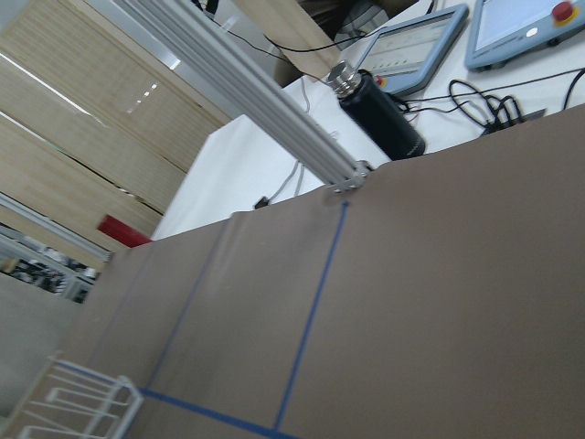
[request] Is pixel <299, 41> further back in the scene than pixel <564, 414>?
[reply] Yes
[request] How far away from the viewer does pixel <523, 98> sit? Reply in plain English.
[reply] Close to 0.656 m.
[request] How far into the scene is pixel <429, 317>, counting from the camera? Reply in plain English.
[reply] Estimated at 0.460 m.
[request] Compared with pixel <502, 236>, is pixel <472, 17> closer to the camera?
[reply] No
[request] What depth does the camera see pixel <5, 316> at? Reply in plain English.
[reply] It's roughly 1.820 m from the lens.
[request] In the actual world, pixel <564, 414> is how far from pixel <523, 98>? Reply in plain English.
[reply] It's about 0.496 m.
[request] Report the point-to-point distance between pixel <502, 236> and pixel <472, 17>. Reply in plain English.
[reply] Looks like 0.648 m.
